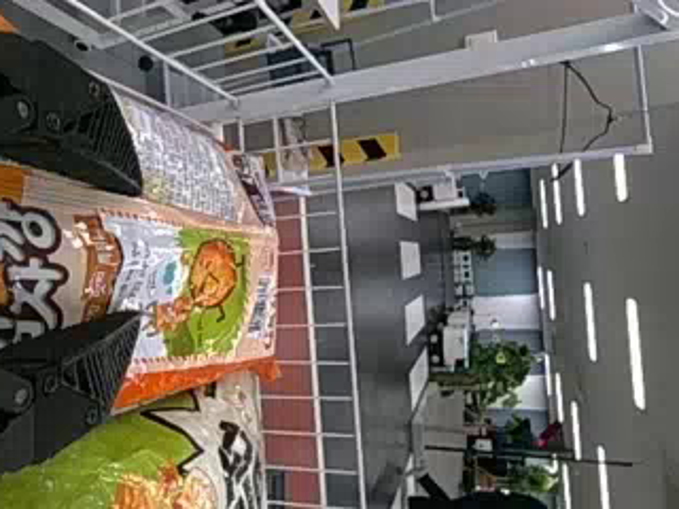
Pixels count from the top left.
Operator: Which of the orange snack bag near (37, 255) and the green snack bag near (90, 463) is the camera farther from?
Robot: The green snack bag.
